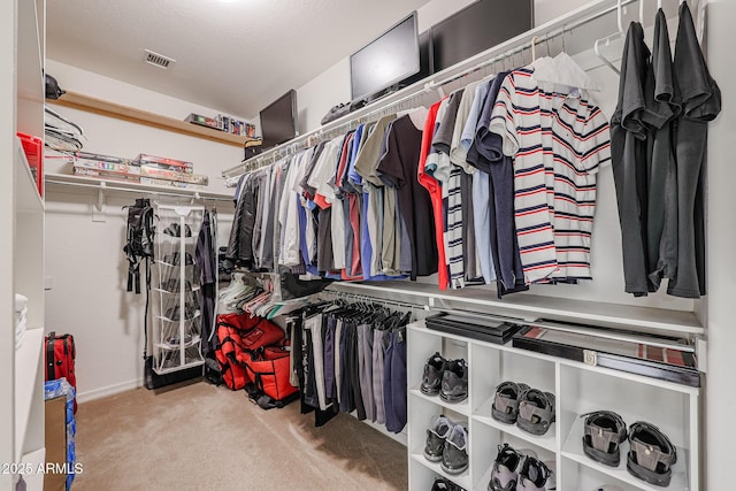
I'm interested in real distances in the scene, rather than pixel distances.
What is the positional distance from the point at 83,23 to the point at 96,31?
0.08 meters

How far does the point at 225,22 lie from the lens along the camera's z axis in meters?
2.04

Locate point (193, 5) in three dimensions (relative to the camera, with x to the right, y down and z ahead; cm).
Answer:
(-103, -143, 190)

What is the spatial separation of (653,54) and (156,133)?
11.4ft

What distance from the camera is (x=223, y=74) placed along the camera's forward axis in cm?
267

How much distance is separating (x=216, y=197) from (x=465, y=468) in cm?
289

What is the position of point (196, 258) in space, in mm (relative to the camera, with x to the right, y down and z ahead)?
(-1484, 109, 2762)

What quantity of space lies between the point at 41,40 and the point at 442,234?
1.53 metres

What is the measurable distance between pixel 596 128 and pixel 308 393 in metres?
2.04

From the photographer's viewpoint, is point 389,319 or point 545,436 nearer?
point 545,436

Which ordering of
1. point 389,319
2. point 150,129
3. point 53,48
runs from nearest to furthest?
point 389,319 → point 53,48 → point 150,129

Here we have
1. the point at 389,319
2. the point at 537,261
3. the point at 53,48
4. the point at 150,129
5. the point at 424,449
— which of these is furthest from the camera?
the point at 150,129

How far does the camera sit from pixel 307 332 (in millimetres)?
2010

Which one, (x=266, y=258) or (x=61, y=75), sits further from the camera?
(x=61, y=75)

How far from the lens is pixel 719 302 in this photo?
833mm

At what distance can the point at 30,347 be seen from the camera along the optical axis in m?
0.89

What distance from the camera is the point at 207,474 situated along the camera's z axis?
1.75 metres

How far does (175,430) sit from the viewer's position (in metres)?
2.16

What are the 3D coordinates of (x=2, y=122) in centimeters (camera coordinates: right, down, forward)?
(-49, -16, 43)

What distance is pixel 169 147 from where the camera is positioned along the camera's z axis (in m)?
3.04

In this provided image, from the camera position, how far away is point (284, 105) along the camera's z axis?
2.64 m

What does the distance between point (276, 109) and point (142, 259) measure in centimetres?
175

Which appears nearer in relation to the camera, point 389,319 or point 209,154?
point 389,319
